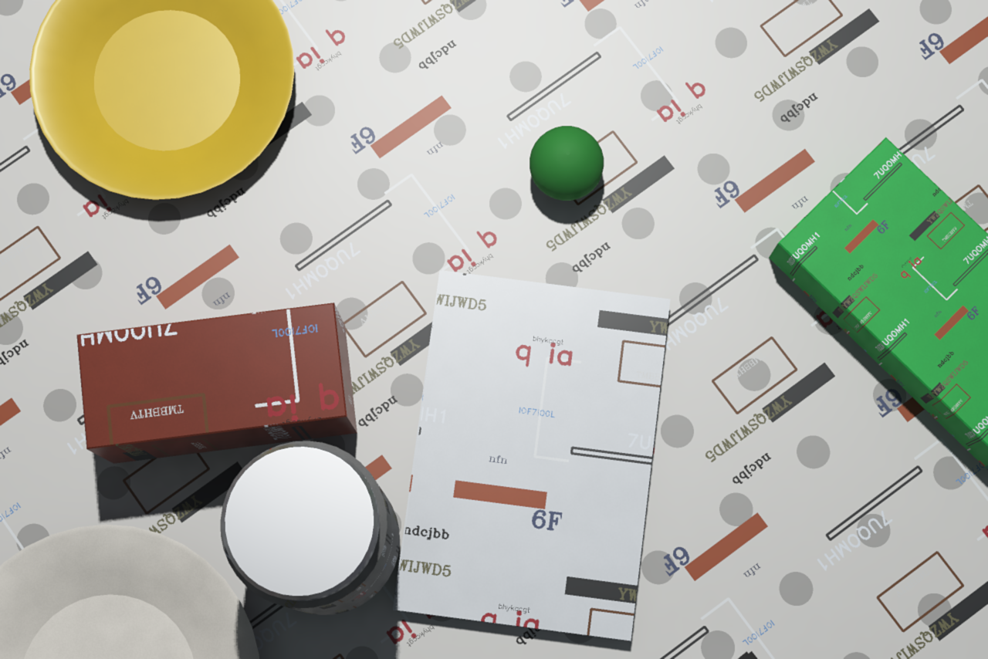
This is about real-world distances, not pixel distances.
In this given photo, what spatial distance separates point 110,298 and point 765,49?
40.9 centimetres

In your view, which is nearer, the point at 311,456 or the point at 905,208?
the point at 311,456

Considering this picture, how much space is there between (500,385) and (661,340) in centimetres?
9.5

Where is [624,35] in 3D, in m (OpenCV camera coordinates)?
(0.077, -0.174, 1.115)

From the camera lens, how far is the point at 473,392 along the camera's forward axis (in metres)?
1.07

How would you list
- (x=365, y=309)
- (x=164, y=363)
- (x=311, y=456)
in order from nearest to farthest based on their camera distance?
(x=311, y=456) → (x=164, y=363) → (x=365, y=309)

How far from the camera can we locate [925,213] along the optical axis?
1.05 meters

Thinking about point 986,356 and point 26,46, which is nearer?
point 986,356

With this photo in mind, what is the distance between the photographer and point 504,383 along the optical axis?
1067 millimetres

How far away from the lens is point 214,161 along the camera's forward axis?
1.09m

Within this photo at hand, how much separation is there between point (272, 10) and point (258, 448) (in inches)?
10.02

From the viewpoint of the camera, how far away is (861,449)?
3.511 feet

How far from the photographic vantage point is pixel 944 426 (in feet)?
3.51

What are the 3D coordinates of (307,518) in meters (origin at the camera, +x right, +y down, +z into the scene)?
(-0.091, 0.092, 0.925)

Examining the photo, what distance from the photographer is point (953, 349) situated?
1.04 meters

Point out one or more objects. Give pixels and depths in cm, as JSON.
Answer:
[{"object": "jar", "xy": [309, 528], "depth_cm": 92.4}, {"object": "plate", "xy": [160, 89], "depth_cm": 110.7}]

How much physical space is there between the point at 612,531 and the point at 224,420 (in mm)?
224

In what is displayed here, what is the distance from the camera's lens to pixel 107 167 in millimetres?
1086
